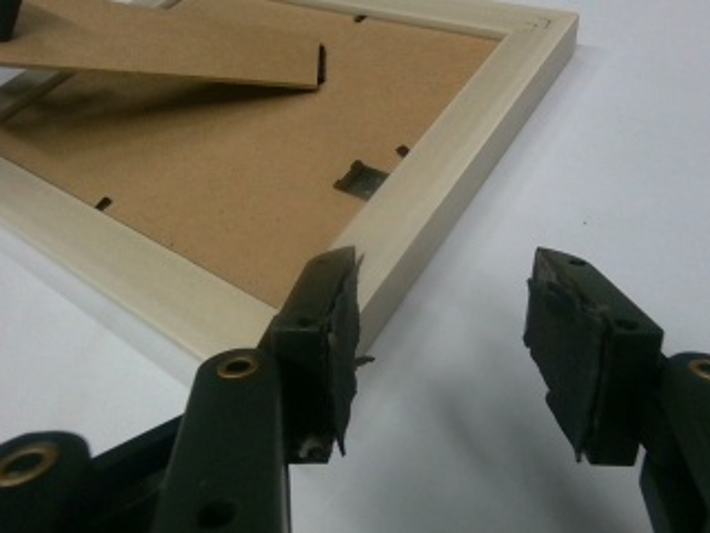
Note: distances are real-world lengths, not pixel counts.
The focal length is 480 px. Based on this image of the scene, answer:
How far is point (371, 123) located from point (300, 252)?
66 mm

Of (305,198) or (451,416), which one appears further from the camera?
(305,198)

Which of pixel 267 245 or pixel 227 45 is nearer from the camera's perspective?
pixel 267 245

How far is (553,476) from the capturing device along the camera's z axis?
0.386 feet

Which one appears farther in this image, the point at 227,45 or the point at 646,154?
the point at 227,45

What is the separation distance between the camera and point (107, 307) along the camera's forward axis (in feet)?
0.613

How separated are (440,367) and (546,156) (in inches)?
3.80

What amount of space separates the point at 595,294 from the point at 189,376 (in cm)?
12.9

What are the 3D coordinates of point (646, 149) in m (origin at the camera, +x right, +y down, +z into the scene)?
(0.110, -0.044, 0.172)

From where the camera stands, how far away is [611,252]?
15.1cm

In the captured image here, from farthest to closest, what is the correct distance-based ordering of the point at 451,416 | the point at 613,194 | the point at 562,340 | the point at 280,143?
the point at 280,143
the point at 613,194
the point at 451,416
the point at 562,340

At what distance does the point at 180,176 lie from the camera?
19.8cm

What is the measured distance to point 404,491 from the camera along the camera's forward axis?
0.124 meters

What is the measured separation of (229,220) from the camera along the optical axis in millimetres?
177

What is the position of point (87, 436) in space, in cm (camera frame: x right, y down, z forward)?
(-8.2, 5.3, 15.6)

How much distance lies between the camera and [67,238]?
0.185 meters

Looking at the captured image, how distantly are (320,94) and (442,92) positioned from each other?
0.053m

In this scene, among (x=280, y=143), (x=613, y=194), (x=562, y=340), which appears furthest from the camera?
(x=280, y=143)

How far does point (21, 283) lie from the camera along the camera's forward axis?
0.670 ft

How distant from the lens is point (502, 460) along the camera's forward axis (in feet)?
0.403

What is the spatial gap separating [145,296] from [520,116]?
0.495 ft

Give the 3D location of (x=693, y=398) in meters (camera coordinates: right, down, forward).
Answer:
(0.043, 0.017, 0.057)

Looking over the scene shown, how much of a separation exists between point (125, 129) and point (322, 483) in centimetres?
17.9
